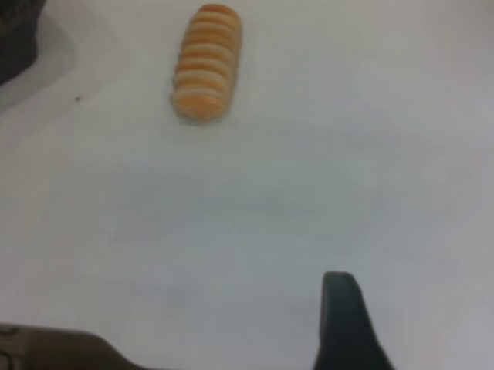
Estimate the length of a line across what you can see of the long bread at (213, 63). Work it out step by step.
True size ≈ 6.3 cm
Opposite edges: (179, 56), (237, 69)
Size in the image = √((237 − 179)² + (69 − 56)²) = 59 px
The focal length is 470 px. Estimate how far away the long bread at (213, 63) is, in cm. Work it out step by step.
Distance from the camera = focal length × true size / size in the image = 470 × 6.3 / 59 = 50.2 cm
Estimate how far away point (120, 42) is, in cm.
55.4
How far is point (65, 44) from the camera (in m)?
0.55
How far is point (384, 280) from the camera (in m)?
0.43
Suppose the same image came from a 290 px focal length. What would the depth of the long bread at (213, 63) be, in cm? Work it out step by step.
Distance from the camera = focal length × true size / size in the image = 290 × 6.3 / 59 = 31.0 cm
